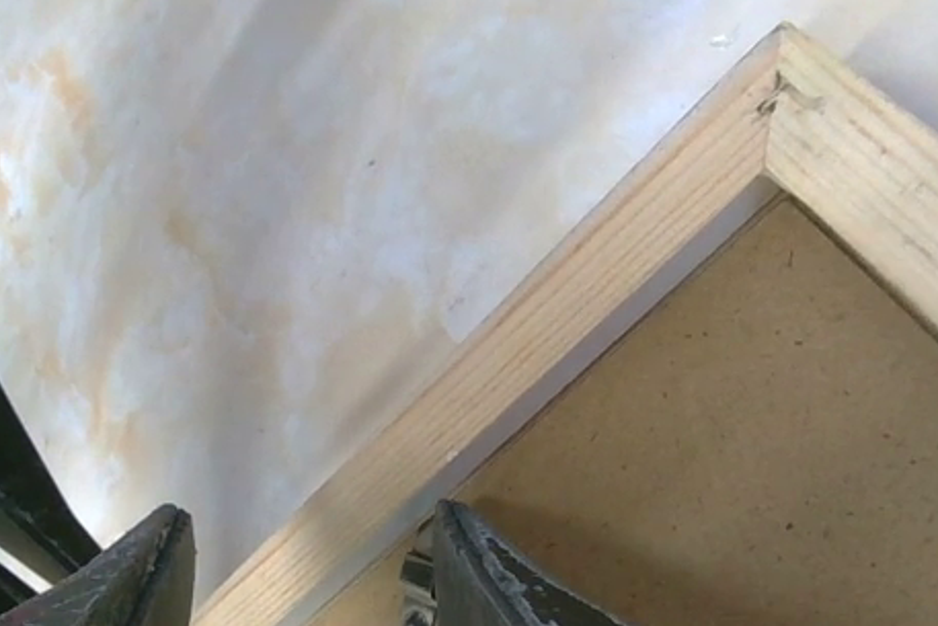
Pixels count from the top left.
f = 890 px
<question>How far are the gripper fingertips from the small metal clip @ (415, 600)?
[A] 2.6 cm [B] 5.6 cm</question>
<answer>A</answer>
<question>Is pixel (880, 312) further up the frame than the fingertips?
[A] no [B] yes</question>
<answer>B</answer>
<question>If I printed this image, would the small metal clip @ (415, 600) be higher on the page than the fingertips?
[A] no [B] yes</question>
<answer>A</answer>
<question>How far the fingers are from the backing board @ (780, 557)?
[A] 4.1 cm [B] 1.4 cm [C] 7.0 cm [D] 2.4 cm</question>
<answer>C</answer>
